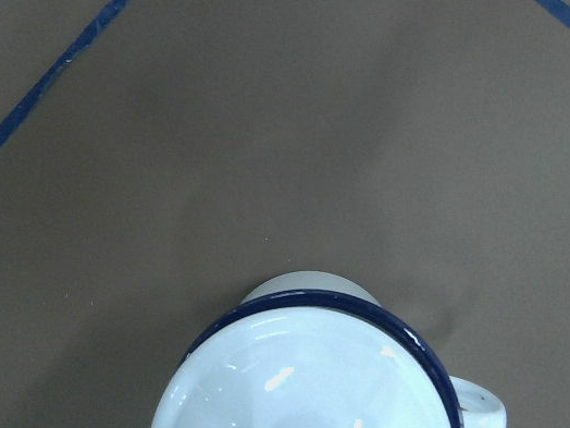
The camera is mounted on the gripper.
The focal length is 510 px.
Query: Is the gap between the camera and the surface at x=76, y=88 smaller than 20 cm?
[A] No
[B] Yes
Result: [A] No
Query: Depth reading at the surface at x=51, y=267?
[A] 46.4 cm
[B] 18.5 cm
[C] 29.3 cm
Result: [C] 29.3 cm
Query: What is the distance between the surface at x=112, y=81 and the surface at x=253, y=59, measured point to point?
[A] 17.9 cm
[B] 8.4 cm
Result: [B] 8.4 cm
Query: How far is the surface at x=48, y=27 from me, looking through this camera?
[A] 29.6 cm
[B] 52.2 cm
Result: [A] 29.6 cm
Query: Give the depth of the surface at x=253, y=59 relative to the camera.
[A] 49.8 cm
[B] 29.0 cm
Result: [B] 29.0 cm
Query: How far from the camera would you say the surface at x=568, y=95 is?
[A] 28.1 cm
[B] 18.1 cm
Result: [A] 28.1 cm
Query: What depth does the camera see the surface at x=112, y=81 at?
[A] 63.7 cm
[B] 29.3 cm
Result: [B] 29.3 cm
